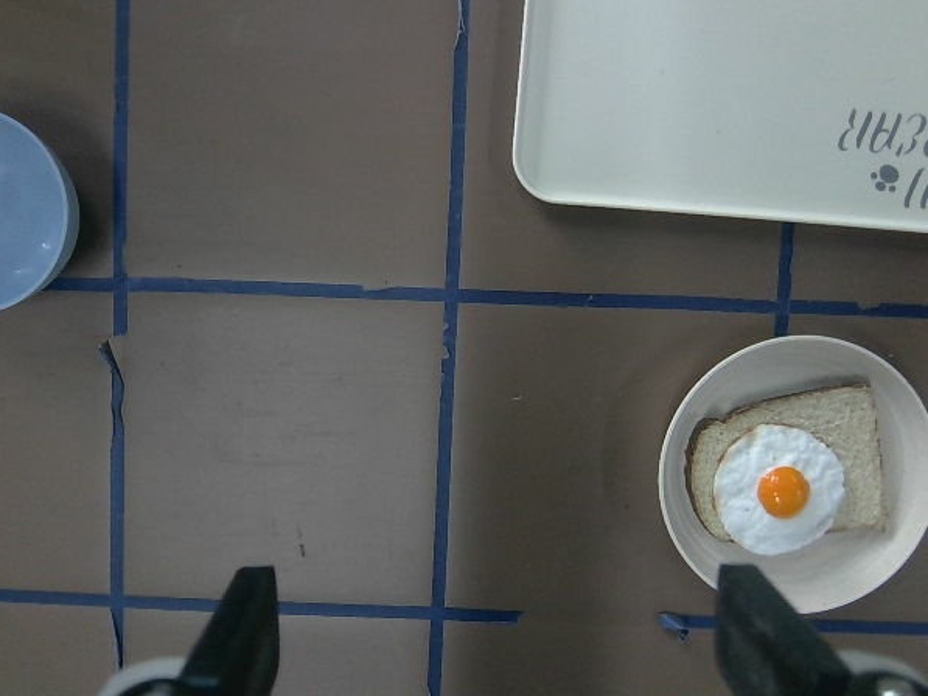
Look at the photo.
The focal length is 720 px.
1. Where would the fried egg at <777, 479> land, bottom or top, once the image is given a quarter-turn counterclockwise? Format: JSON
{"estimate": "top"}
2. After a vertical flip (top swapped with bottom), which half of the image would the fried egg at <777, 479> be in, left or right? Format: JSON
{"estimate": "right"}
